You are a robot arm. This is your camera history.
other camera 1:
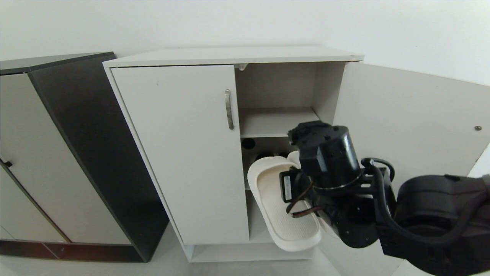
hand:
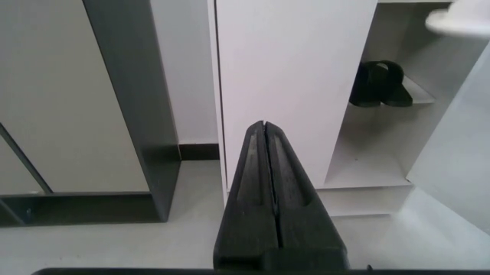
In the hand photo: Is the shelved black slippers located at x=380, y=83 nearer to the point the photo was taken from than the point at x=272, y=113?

No

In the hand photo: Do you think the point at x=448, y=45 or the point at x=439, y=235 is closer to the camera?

The point at x=448, y=45

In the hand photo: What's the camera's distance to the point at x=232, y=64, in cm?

41.2 cm

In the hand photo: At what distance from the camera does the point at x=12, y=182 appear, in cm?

54.9 cm

